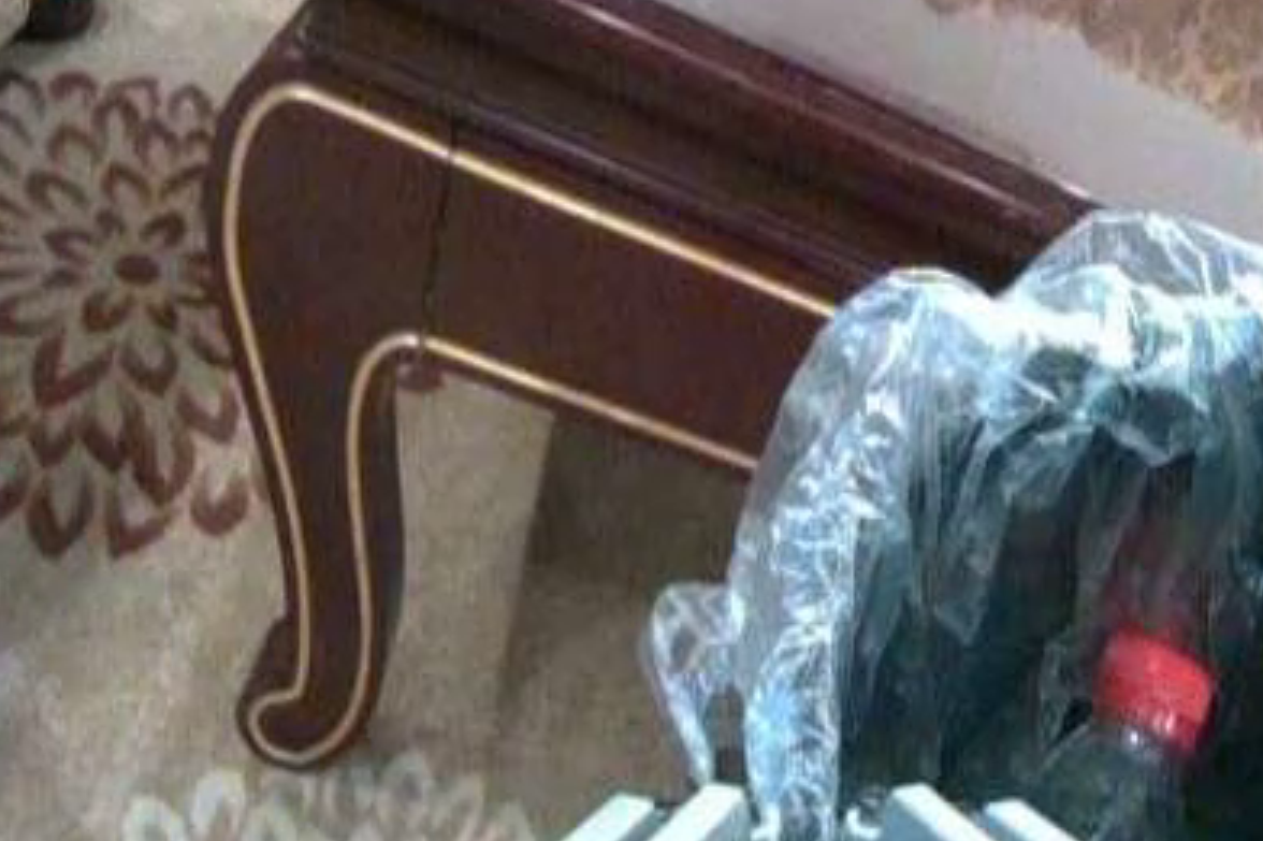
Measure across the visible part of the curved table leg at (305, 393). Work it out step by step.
Real size ~ 39.6 cm
Endpoints: (265, 760), (338, 97)
Size in the image = sqrt((338 - 265)**2 + (760 - 97)**2) = 667 px
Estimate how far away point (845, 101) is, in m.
0.507
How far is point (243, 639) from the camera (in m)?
0.802
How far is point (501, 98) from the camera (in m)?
0.525
